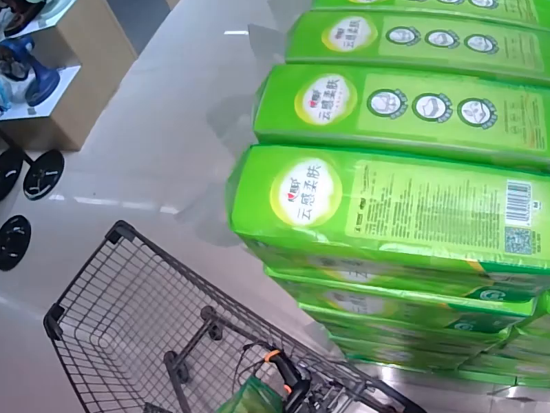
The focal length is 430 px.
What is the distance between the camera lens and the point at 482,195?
33.2 cm

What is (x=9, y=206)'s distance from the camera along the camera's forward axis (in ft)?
7.369

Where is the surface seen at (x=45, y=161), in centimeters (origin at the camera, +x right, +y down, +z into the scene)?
(-140.5, -30.4, 229.8)

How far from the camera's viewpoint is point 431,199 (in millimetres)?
346

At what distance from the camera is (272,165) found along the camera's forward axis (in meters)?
0.396

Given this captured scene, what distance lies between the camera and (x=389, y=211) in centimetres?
35.0

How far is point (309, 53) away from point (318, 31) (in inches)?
1.59

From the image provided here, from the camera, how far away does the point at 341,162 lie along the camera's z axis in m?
0.378

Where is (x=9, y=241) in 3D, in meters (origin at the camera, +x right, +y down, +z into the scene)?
(-1.539, 0.145, 2.083)

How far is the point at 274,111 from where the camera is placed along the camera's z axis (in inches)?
16.81

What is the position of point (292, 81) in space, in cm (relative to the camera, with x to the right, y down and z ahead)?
(1.6, -13.3, 43.9)

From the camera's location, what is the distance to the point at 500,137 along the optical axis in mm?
348

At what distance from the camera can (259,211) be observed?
377 millimetres

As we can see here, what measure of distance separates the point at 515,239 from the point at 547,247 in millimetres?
29
